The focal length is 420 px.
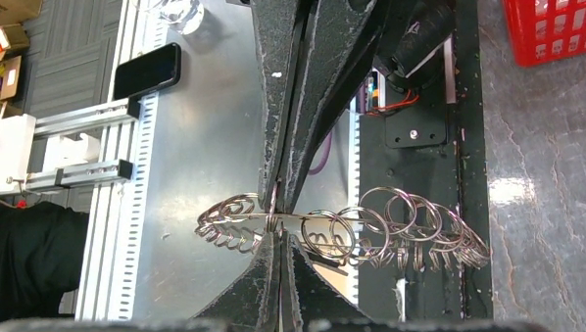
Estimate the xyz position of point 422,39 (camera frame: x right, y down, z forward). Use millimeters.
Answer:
(122, -118, 405)

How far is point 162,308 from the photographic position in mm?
600

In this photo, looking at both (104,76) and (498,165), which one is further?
(104,76)

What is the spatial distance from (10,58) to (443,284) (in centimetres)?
280.3

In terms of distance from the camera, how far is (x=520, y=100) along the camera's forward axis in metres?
0.471

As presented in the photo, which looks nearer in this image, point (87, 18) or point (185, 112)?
point (185, 112)

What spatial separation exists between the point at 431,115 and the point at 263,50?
40.1cm

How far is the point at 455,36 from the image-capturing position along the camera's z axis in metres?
0.531

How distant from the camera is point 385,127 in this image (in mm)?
520

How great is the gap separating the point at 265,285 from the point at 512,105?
1.517ft

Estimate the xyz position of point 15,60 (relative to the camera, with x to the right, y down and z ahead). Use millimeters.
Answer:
(-1590, -604, 2412)

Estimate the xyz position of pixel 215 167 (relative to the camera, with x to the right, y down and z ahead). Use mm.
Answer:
(-116, 4, 629)

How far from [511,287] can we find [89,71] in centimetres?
224.9

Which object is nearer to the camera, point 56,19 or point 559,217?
point 559,217

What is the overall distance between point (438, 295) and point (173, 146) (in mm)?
448

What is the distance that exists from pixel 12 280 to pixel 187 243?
467 mm

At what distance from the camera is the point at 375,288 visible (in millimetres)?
476

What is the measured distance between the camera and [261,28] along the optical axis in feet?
0.442

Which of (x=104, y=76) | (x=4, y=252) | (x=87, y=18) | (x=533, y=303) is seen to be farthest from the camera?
(x=87, y=18)

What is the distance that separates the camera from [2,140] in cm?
77.9

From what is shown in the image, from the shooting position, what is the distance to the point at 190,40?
72.4 centimetres

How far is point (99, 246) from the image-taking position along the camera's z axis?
68.7 cm

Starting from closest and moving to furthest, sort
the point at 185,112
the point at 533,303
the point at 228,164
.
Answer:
the point at 533,303 → the point at 228,164 → the point at 185,112
